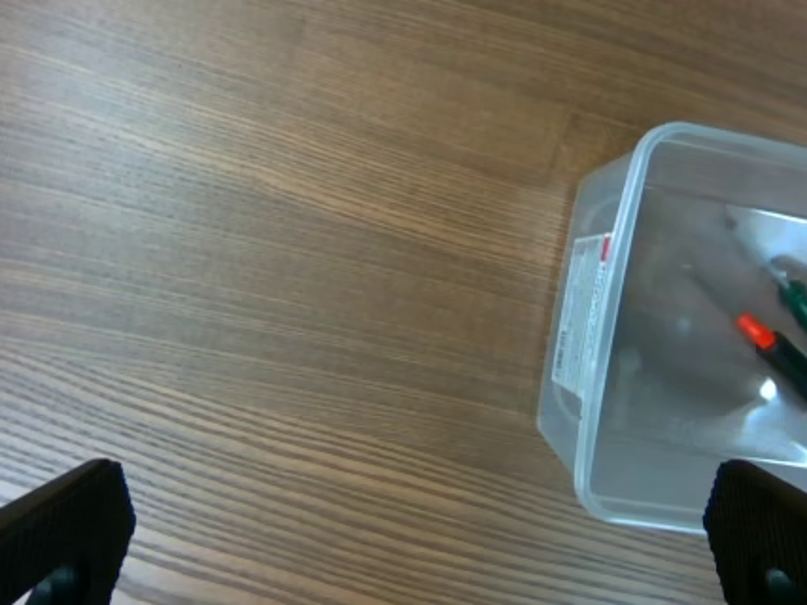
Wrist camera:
What distance along the pointing axis separates the jaws from the container at column 664, row 403 in cm? Tell me briefly.
About 23.8 centimeters along the axis.

What lateral offset do the fingertips have to make up to be aligned with the container at column 664, row 403 in cm? Tell me briefly.
14.9 centimeters to the right, approximately.

